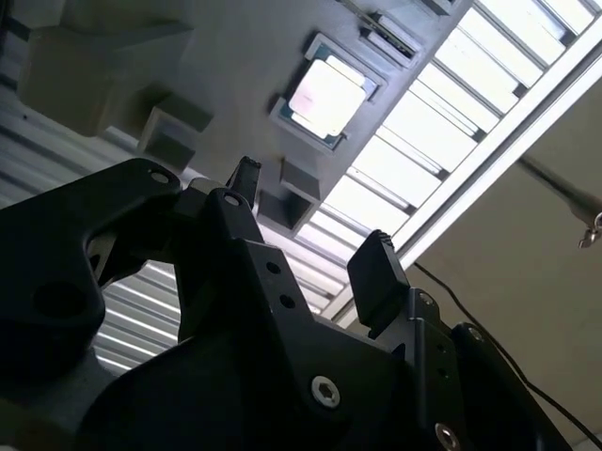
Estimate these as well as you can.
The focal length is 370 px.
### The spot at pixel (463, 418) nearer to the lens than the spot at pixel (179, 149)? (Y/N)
Y

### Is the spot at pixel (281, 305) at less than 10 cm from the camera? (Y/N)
Y

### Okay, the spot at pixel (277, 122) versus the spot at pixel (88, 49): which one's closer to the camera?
the spot at pixel (88, 49)

